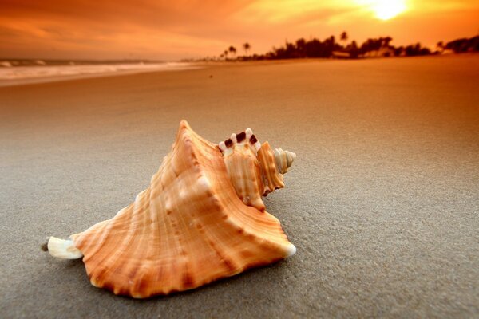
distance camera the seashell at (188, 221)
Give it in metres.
0.151

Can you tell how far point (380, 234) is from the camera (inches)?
6.8

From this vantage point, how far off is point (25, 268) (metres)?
0.164

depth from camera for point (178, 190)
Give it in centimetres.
15.6

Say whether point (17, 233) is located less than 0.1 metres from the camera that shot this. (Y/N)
N

